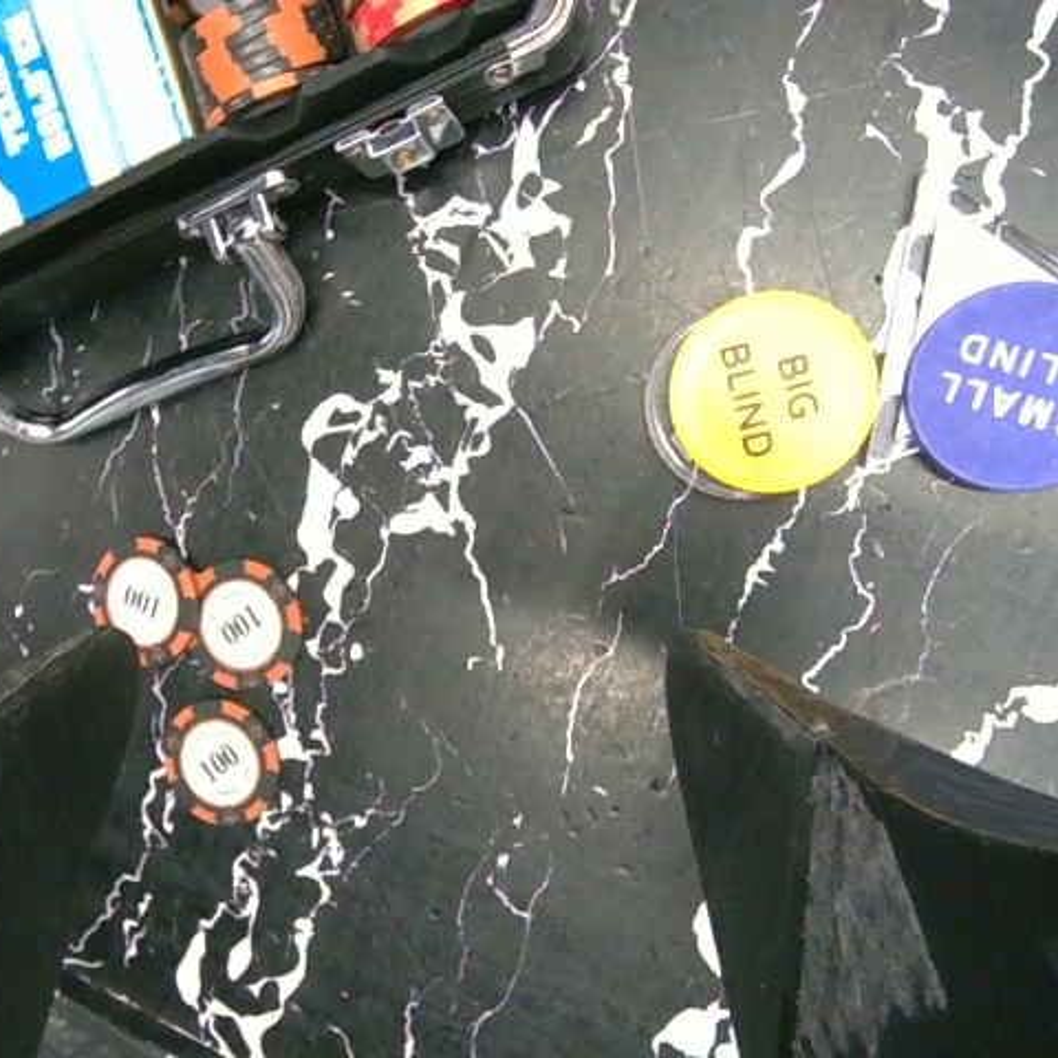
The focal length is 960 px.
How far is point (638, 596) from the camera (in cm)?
25.6
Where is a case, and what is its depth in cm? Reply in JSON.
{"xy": [382, 109], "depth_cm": 22.7}
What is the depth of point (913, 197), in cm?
22.7
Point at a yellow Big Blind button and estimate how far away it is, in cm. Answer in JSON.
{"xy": [770, 364], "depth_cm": 23.1}
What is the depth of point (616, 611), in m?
0.258
